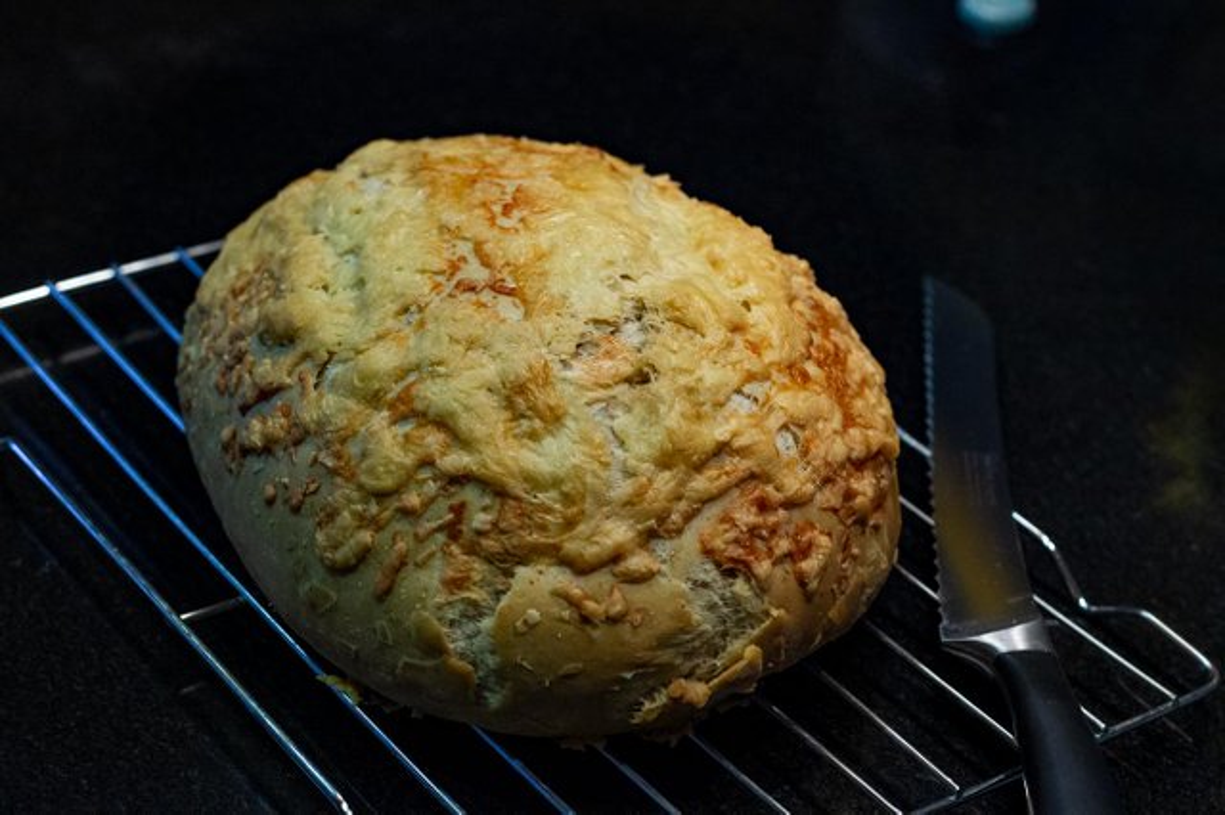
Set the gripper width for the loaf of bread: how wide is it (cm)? 18.6
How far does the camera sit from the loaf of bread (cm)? 71.6
